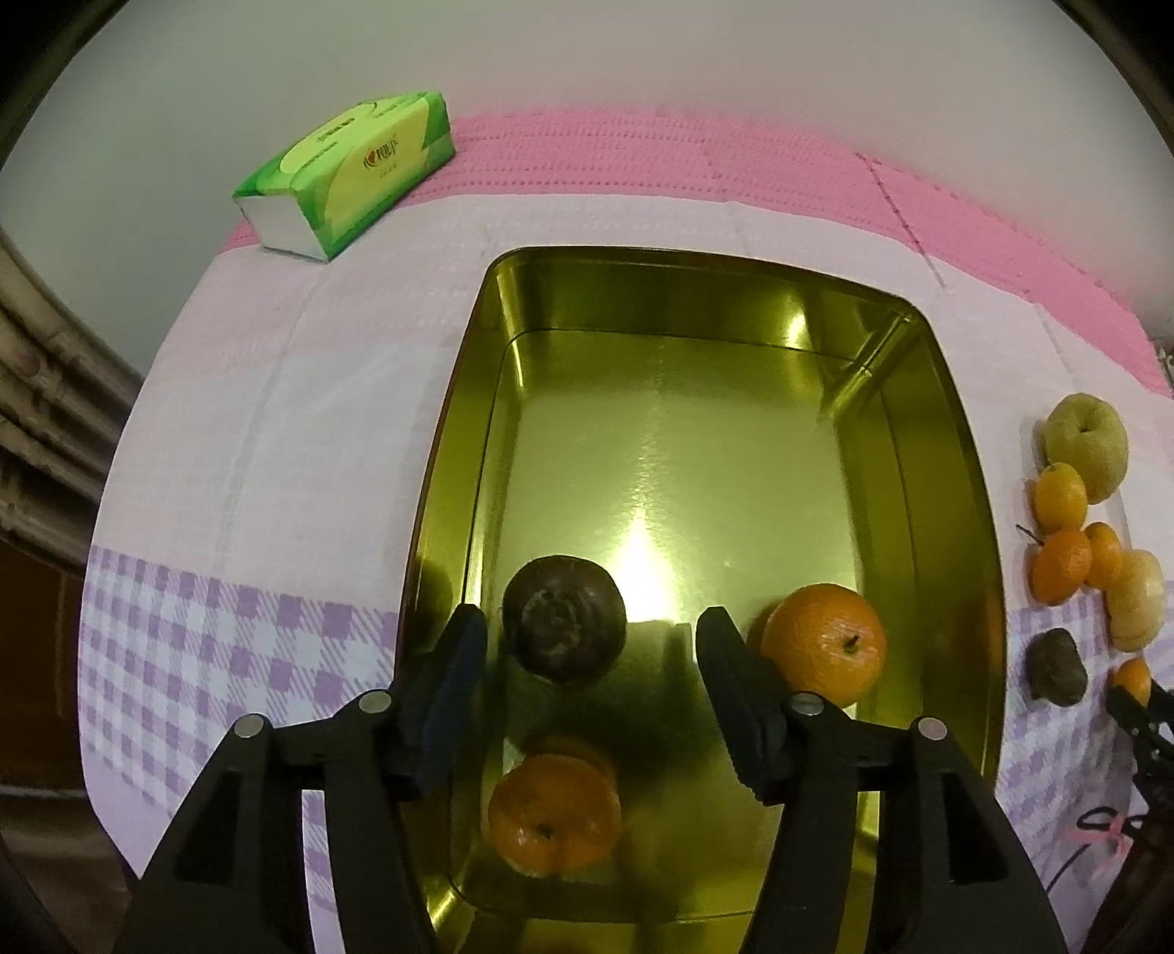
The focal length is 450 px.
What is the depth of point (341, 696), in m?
0.14
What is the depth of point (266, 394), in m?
0.18
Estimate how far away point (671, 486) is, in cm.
16.2
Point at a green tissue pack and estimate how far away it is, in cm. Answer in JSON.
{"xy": [315, 197], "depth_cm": 17.9}
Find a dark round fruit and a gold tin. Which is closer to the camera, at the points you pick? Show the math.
Dark round fruit: pixel (564, 617), depth ~ 12.4 cm
Gold tin: pixel (731, 432), depth ~ 17.0 cm
Depths: 12.4 < 17.0
Closer to the camera: dark round fruit
